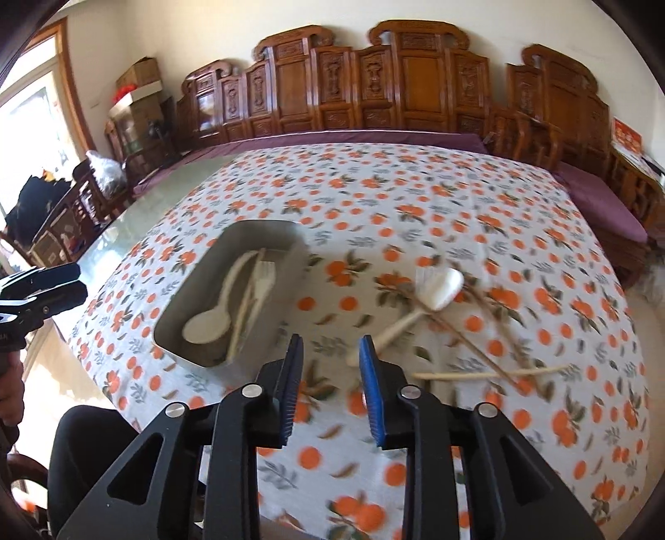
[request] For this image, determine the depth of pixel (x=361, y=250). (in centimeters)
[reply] 34.4cm
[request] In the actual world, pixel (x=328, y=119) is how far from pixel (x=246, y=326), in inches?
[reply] 51.5in
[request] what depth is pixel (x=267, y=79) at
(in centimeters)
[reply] 114.2cm
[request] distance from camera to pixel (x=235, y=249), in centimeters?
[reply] 35.5cm
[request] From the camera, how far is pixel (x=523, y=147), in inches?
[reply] 21.0in
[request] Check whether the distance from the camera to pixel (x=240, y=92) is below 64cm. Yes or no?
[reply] no
